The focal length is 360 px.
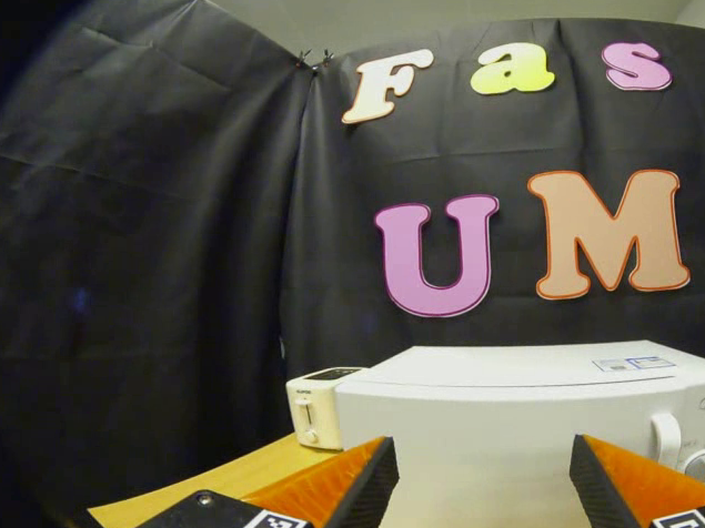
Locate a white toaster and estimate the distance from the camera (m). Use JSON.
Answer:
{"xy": [312, 408], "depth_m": 0.637}

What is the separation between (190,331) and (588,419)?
2.418 ft

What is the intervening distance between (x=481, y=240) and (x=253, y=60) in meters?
0.926

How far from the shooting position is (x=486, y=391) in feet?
0.864

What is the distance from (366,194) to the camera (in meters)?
0.920

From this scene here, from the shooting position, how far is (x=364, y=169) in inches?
36.94

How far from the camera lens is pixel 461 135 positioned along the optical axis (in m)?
0.794

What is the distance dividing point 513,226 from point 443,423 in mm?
554

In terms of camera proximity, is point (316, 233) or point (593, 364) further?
point (316, 233)

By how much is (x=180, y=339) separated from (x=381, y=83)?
0.962 metres

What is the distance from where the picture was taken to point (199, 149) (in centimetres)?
77.5

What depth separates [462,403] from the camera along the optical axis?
0.847ft

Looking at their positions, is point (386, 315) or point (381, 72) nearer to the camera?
point (386, 315)

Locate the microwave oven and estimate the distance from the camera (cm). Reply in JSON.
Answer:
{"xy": [537, 434], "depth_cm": 22.7}

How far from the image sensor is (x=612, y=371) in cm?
26.6

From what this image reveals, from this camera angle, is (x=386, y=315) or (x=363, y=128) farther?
(x=363, y=128)

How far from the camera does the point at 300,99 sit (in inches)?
44.45

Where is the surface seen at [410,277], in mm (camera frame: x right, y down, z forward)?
(134, 37, 817)

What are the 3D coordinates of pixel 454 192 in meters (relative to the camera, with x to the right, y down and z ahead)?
(0.226, -0.189, 0.776)
